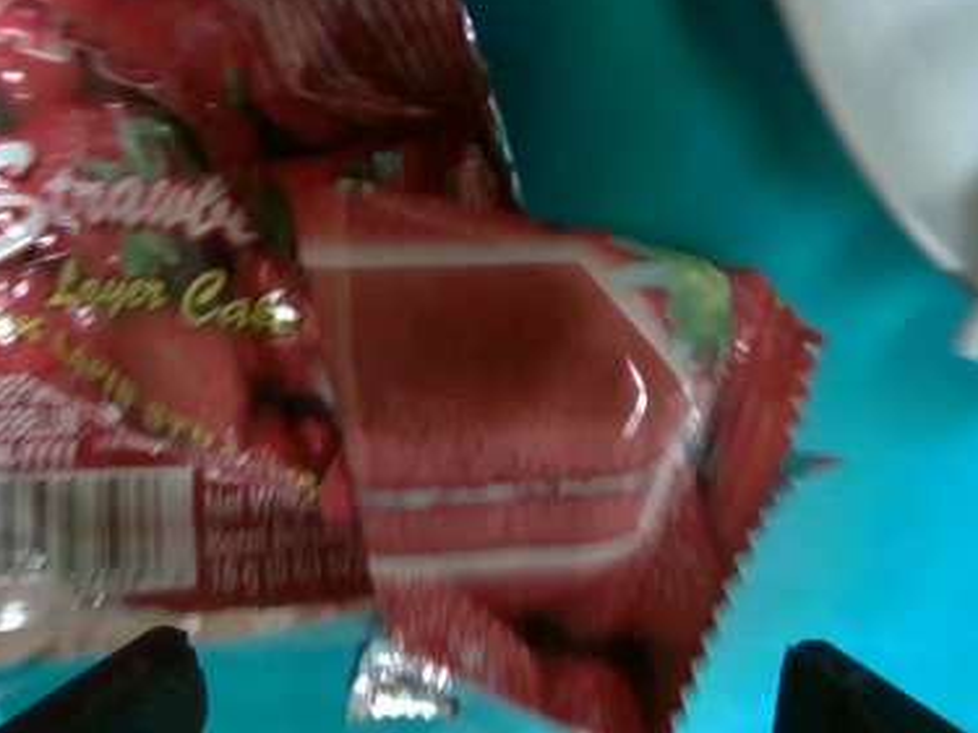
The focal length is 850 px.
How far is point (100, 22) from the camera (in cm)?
8.4
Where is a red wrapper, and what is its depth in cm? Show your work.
Location: (572, 369)
Opposite edges: (461, 675), (567, 234)
Apparent span = √((567 − 461)² + (675 − 234)²) = 454 px
Actual span ≈ 5.0 cm
Distance from the camera = focal length × actual span / apparent span = 850 × 5.0 / 454 = 9.4 cm
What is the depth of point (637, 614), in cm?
9.3
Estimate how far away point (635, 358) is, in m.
0.088
